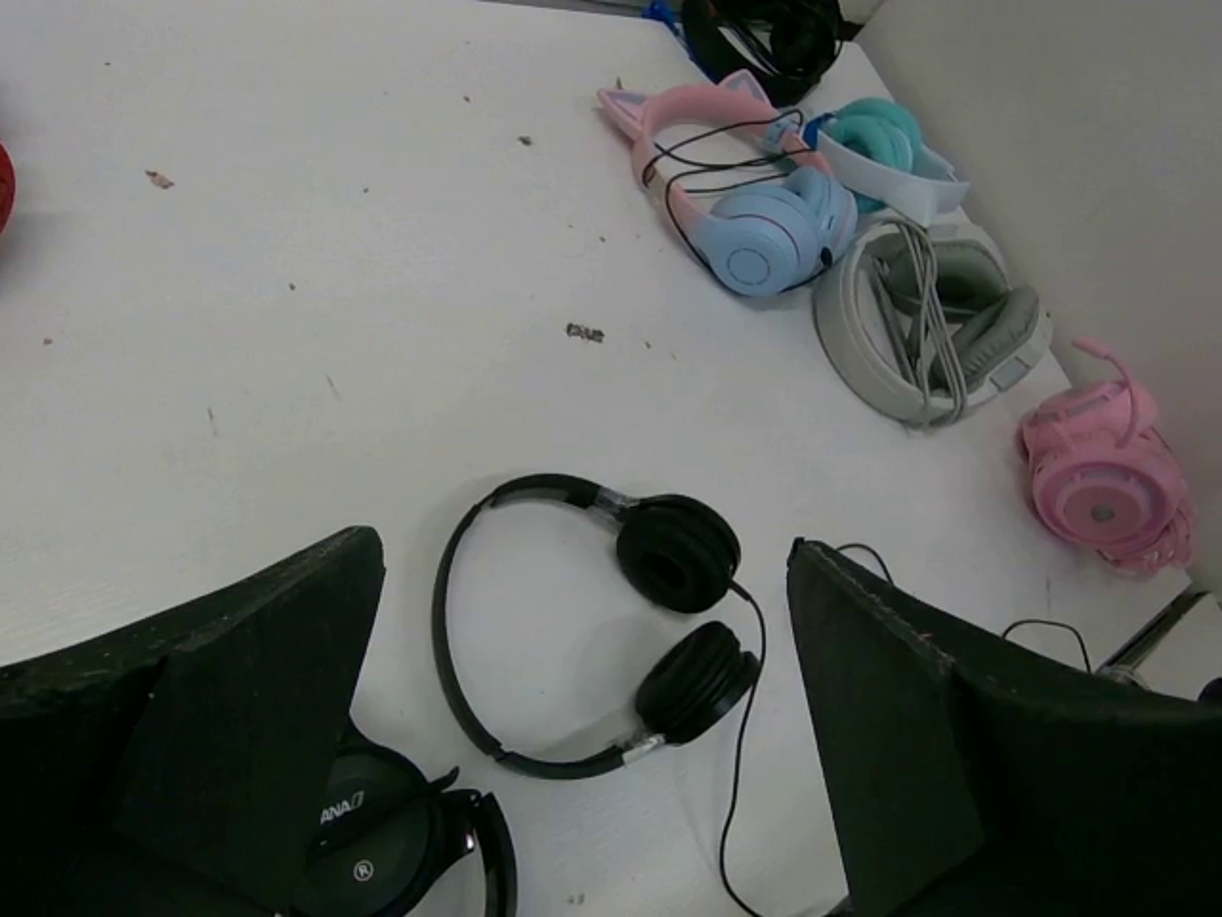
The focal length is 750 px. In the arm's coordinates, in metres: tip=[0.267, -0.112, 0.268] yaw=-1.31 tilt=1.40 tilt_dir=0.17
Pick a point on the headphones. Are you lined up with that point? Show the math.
Headphones: pixel (676, 549)
Spot straight below the gripper: (359, 732)
Error right in the image ≈ 0.146 m
Error up in the image ≈ 0.100 m
Image right, in the arm's axes = (cos(yaw), sin(yaw)) = (cos(-1.31), sin(-1.31)) = (0.258, -0.966)
Image up, in the arm's axes = (-sin(yaw), cos(yaw)) = (0.966, 0.258)
Move = error right * image right + error up * image up = 0.146 * (0.258, -0.966) + 0.100 * (0.966, 0.258) = (0.134, -0.115) m
Target = tip + move = (0.267, -0.112) + (0.134, -0.115) = (0.401, -0.227) m
Distance to move = sqrt(0.134^2 + (-0.115)^2) = 0.177 m
Lined up (within 0.02 m)? 0.177 >= 0.02, so no
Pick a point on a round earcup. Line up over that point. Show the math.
Round earcup: pixel (707, 673)
Spot straight below the gripper: (359, 732)
Error right in the image ≈ 0.159 m
Error up in the image ≈ 0.033 m
Image right, in the arm's axes = (cos(yaw), sin(yaw)) = (cos(-1.31), sin(-1.31)) = (0.258, -0.966)
Image up, in the arm's axes = (-sin(yaw), cos(yaw)) = (0.966, 0.258)
Move = error right * image right + error up * image up = 0.159 * (0.258, -0.966) + 0.033 * (0.966, 0.258) = (0.073, -0.145) m
Target = tip + move = (0.267, -0.112) + (0.073, -0.145) = (0.340, -0.257) m
Distance to move = sqrt(0.073^2 + (-0.145)^2) = 0.162 m
Already lined up (within 0.02 m)? 0.162 >= 0.02, so no
